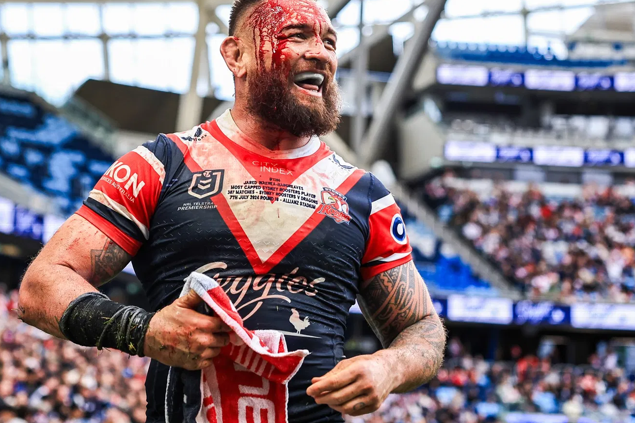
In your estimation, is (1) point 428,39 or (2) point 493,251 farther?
(2) point 493,251

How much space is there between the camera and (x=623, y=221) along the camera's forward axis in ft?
197

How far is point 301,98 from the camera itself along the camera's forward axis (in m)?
4.77

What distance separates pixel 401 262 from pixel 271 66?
68 cm

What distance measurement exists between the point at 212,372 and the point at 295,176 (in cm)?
78

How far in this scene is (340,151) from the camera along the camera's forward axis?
4976 centimetres

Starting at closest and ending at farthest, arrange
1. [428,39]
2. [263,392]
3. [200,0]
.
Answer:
[263,392] → [428,39] → [200,0]

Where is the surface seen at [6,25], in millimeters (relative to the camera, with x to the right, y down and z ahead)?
(-13523, -8074, 76641)

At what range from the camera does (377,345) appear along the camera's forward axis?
58.2 meters

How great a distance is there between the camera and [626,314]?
52.4 meters

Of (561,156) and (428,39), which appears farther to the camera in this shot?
(561,156)

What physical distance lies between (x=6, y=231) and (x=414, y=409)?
30.6ft

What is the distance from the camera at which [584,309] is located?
5231cm

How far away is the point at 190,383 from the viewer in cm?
414

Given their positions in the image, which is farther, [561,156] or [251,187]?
[561,156]

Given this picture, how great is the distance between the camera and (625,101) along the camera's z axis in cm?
7014

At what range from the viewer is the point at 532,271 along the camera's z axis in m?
55.4

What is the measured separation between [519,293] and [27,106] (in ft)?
63.4

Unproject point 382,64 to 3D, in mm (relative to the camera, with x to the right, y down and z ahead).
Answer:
(2734, -6205, 74457)

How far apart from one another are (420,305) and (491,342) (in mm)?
53448

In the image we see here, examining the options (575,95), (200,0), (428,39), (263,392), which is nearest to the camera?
(263,392)

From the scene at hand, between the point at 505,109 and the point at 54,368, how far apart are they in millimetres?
48768

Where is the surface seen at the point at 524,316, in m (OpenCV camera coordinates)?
(6.17, 3.12, 52.56)
